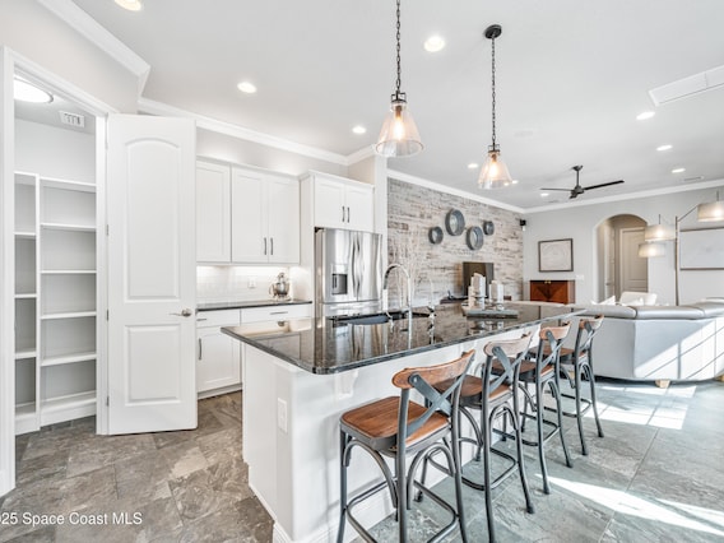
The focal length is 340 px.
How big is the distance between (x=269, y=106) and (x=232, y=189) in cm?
94

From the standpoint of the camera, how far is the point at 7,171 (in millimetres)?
1981

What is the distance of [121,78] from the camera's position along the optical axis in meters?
2.72

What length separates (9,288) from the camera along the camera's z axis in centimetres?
200

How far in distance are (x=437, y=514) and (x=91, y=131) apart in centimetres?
403

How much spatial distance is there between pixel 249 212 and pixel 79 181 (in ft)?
4.65

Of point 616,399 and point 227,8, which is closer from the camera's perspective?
point 227,8

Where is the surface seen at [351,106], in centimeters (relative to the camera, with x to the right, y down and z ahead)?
(-9, -165, 338)

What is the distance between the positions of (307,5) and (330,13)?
0.48ft

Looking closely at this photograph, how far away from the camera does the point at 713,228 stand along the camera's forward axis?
5.70 metres

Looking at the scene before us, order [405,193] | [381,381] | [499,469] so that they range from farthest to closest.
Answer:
[405,193] → [499,469] → [381,381]

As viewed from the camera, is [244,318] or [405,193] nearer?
[244,318]

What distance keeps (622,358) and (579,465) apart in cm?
205

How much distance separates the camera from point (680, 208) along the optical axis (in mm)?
6045

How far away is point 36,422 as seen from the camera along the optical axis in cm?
273

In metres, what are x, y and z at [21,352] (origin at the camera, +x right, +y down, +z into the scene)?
(-2.63, 0.63, 2.77)

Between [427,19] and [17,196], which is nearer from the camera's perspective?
[427,19]

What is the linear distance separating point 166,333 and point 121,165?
1318 mm

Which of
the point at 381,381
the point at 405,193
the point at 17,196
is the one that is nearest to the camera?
the point at 381,381

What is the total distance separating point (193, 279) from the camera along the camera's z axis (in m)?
2.77

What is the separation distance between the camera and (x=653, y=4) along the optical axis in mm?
1960

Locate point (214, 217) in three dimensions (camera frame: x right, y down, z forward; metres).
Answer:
(-1.51, -0.56, 3.59)

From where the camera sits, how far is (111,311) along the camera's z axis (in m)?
2.62
